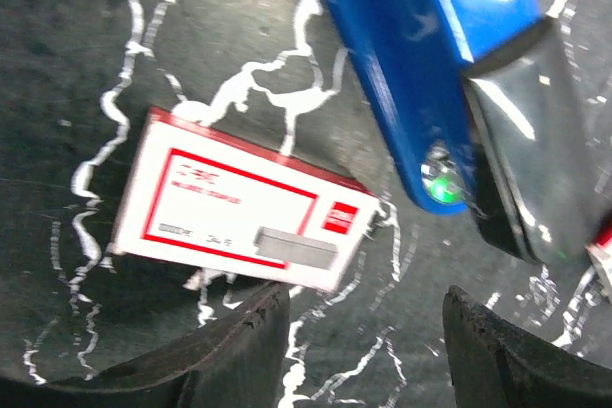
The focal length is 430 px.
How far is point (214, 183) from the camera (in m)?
0.12
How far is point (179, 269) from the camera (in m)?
0.14
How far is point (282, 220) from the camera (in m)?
0.13
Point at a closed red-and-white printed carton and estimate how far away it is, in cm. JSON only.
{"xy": [239, 203], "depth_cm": 12.1}
